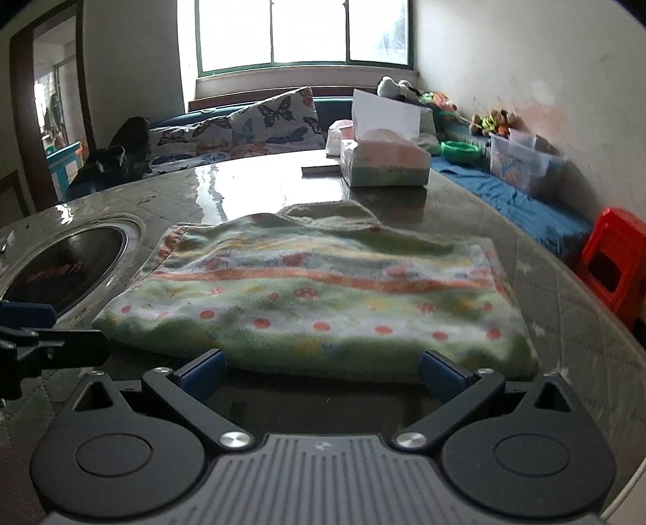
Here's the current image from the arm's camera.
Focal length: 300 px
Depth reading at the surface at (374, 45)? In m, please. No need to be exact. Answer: 2.2
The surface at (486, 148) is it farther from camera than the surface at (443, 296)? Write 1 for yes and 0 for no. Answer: 1
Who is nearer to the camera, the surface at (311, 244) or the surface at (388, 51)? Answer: surface at (311, 244)
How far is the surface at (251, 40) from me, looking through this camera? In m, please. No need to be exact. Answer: 2.0
